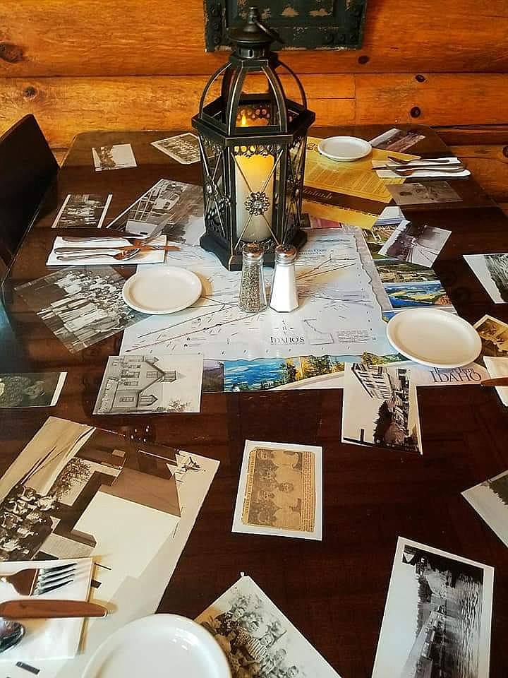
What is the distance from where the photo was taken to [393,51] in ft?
6.39

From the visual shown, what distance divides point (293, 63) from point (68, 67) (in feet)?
2.41

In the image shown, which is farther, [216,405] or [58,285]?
[58,285]

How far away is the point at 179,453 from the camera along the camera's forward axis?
801mm

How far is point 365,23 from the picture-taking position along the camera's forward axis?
1.88 m

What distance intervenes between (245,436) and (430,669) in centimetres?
36

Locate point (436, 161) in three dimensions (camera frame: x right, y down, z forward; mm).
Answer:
(481, -468, 1546)

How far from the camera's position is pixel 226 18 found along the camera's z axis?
1.81 meters

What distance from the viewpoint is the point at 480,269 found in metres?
1.16

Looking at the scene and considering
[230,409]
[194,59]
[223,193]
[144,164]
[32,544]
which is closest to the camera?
[32,544]

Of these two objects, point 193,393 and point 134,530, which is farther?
point 193,393

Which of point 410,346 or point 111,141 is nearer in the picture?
point 410,346

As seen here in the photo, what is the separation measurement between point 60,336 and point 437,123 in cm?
164

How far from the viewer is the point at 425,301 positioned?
3.55 feet

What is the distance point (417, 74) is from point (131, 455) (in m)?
1.76

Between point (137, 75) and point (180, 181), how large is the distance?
28.0 inches

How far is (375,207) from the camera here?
4.51 ft

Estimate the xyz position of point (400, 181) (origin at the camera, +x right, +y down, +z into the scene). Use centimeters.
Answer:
(37, -40, 148)

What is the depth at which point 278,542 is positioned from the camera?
70cm

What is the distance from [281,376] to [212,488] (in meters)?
0.23

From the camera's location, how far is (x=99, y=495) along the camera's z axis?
2.46ft

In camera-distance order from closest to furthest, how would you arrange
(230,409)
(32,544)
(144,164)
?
(32,544) → (230,409) → (144,164)

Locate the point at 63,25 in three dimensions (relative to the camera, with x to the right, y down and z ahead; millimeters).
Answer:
(-594, -980, 1833)
